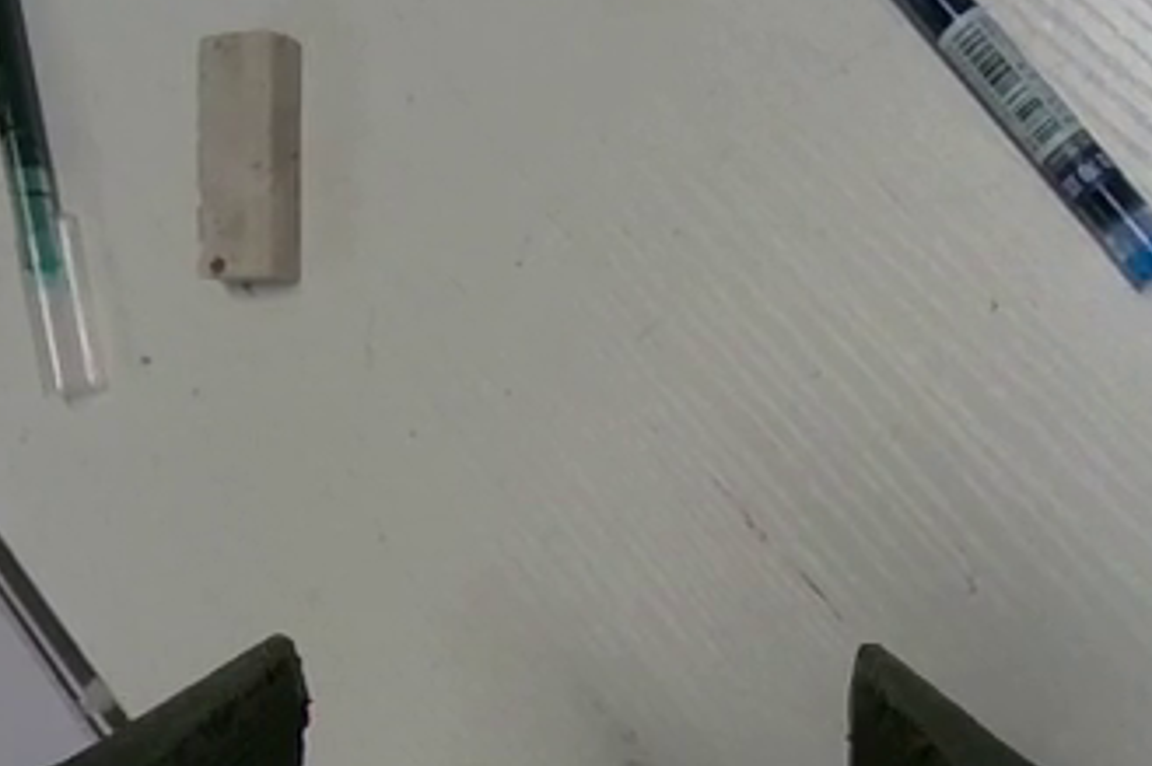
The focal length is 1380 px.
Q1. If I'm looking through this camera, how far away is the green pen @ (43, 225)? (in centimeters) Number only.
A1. 33.7

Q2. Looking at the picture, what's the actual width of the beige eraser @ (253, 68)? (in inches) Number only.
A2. 0.9

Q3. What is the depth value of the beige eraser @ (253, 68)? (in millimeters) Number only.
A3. 302

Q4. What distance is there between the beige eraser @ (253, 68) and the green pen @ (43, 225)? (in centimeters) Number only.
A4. 7.6

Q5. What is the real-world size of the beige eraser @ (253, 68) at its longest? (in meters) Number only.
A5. 0.055

